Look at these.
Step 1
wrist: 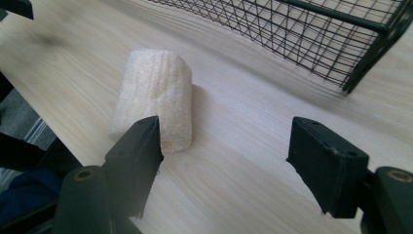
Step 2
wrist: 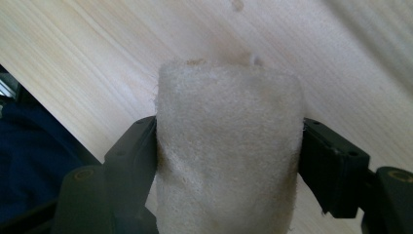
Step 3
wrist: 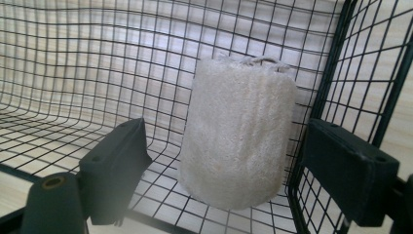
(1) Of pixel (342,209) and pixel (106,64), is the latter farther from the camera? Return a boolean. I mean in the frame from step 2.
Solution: true
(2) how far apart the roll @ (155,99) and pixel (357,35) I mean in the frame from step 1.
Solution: 183 millimetres
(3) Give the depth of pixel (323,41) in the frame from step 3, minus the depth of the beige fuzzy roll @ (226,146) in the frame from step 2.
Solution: 74 millimetres
